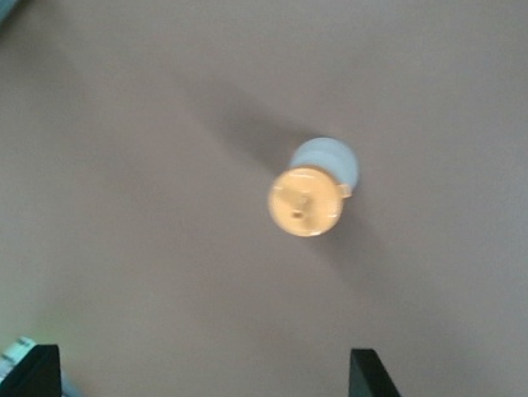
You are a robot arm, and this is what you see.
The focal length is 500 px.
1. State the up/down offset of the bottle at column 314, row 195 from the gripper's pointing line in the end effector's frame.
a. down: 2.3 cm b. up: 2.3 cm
b
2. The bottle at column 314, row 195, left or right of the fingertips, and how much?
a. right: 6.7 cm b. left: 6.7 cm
a
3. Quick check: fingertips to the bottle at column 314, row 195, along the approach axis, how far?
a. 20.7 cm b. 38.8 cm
a
